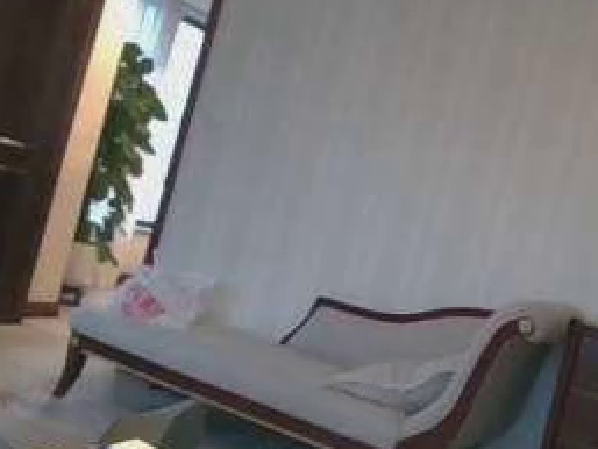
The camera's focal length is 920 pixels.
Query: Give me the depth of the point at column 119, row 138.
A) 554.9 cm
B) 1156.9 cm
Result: A
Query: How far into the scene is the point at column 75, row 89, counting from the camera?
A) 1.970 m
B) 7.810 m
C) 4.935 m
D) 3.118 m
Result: C
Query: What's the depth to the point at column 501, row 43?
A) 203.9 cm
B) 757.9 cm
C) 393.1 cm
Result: C
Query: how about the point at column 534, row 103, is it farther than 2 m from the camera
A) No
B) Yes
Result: B
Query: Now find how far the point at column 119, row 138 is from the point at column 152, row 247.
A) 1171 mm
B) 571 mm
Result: A
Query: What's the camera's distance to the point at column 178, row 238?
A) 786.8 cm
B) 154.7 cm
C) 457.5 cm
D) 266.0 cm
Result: C
